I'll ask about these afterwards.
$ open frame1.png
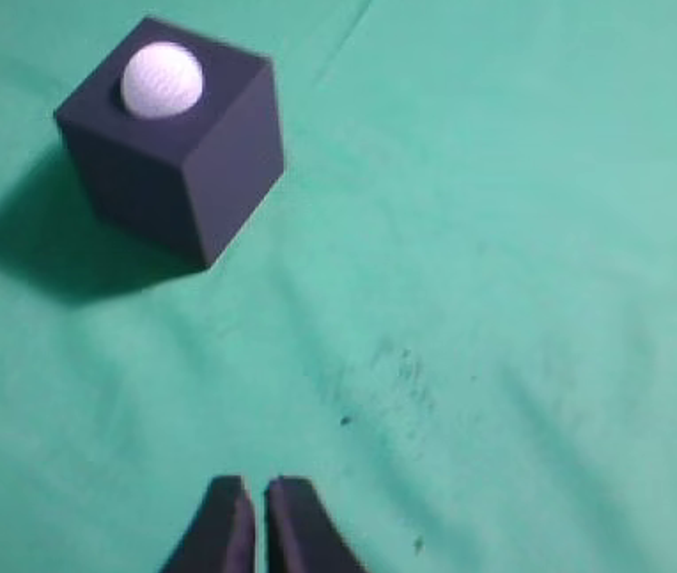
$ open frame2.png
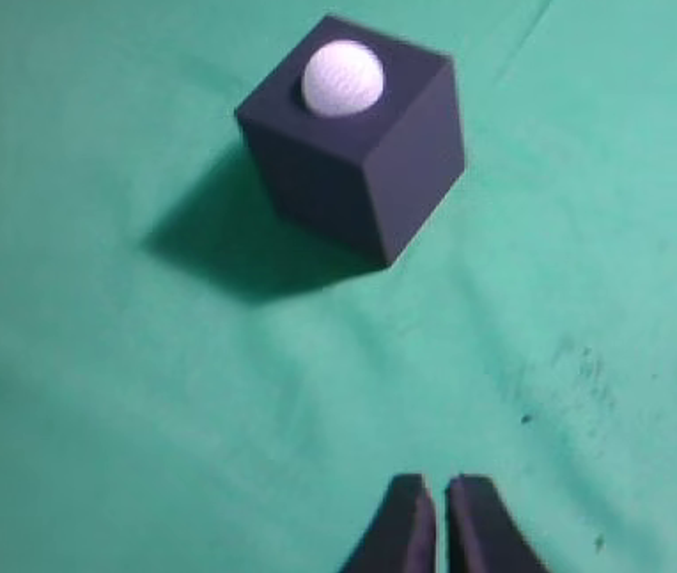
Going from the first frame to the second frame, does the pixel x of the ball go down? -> no
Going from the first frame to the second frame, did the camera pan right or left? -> left
